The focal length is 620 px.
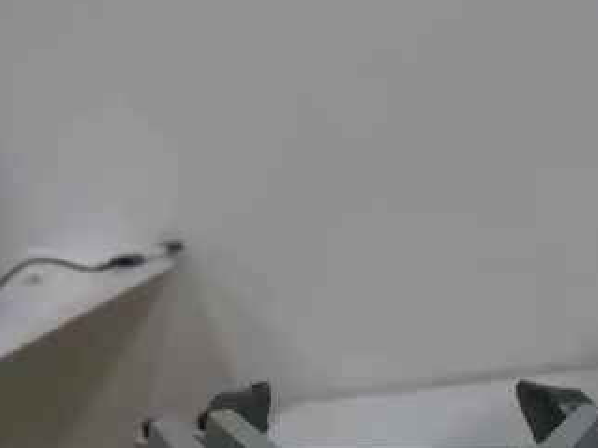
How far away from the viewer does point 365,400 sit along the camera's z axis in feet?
2.30

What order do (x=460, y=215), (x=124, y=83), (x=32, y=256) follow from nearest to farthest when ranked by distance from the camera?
(x=460, y=215) → (x=124, y=83) → (x=32, y=256)

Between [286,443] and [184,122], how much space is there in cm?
37.6

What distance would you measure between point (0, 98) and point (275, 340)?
1.457ft

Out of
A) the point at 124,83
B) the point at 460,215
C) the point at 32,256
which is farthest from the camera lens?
the point at 32,256

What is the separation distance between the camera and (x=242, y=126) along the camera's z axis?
70.6cm

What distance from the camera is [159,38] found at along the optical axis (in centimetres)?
71.6

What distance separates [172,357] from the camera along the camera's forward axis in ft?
2.56

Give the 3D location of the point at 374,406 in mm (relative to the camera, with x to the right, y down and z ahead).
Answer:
(86, 205, 679)

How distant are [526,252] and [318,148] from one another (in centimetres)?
25.4

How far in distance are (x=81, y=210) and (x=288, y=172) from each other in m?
0.27

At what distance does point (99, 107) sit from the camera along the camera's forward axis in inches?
29.60

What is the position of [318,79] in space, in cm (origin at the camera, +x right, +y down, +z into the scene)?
(2.3, -15.6, 67.3)

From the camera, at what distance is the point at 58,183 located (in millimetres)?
785

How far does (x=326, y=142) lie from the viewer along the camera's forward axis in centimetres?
68.2

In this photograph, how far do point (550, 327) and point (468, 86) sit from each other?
27.6 cm

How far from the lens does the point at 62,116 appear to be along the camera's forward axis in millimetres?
768

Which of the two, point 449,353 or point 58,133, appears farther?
point 58,133

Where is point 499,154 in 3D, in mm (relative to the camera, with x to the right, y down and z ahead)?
(212, -74, 631)

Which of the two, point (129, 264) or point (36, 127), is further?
point (36, 127)

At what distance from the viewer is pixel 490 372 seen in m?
0.67

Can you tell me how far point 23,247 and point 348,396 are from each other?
17.77 inches

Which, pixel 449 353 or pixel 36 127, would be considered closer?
pixel 449 353
